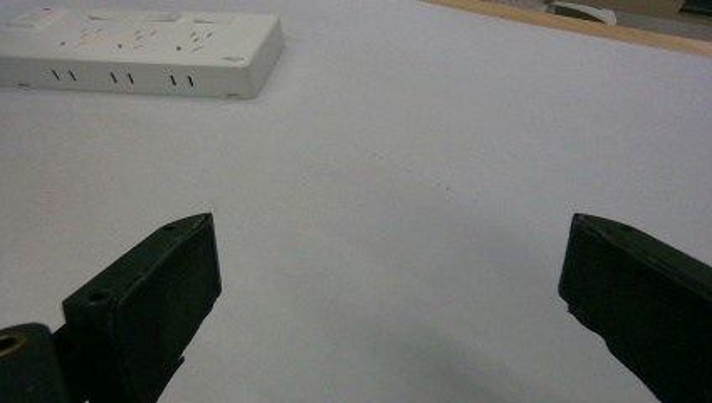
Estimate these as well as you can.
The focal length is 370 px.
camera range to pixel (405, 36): 0.312 m.
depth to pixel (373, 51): 0.295 m.
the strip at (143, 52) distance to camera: 0.247 m.
